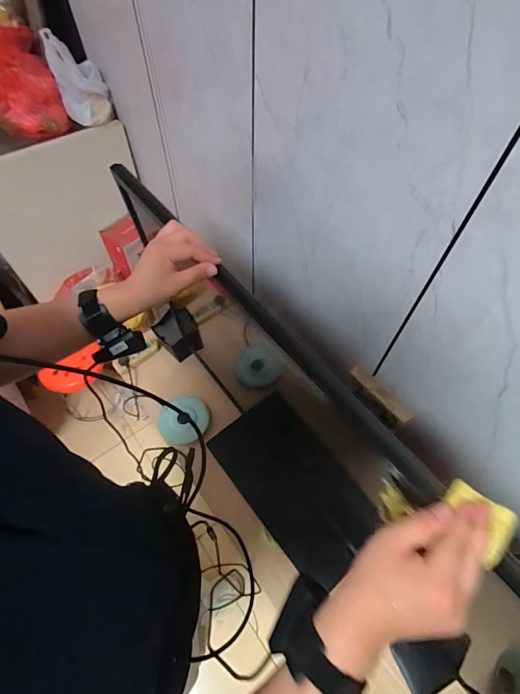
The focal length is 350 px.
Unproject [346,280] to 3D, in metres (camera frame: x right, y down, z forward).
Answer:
(0.161, -0.124, 0.661)

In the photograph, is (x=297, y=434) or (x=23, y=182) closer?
(x=297, y=434)

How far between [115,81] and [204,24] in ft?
1.723

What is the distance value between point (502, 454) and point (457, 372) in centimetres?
16.6

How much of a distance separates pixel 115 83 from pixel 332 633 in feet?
4.810

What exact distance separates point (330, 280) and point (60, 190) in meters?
1.073

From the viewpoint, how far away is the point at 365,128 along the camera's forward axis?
480mm

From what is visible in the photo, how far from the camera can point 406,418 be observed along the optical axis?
70.5 cm

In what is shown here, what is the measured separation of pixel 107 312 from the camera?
1.563 ft

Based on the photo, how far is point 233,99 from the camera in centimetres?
92.9

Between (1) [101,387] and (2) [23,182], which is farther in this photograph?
(1) [101,387]

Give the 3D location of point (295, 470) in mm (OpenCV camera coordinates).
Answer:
(101, 356, 1020)

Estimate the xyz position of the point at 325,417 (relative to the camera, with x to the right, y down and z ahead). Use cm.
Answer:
(19.4, 20.9, 105.0)

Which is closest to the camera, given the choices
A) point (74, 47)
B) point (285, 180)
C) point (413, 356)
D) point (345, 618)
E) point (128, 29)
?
point (345, 618)

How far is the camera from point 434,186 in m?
0.416

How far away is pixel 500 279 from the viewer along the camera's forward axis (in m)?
0.415

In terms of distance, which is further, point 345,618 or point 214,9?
point 214,9

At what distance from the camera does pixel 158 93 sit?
1.059 meters

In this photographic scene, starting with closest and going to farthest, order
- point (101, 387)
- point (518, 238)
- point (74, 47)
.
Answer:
point (518, 238), point (74, 47), point (101, 387)

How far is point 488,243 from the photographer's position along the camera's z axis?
0.407m

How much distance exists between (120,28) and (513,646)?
1.783 m

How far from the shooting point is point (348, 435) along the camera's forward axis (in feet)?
3.338

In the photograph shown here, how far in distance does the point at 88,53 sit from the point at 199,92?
1.530ft
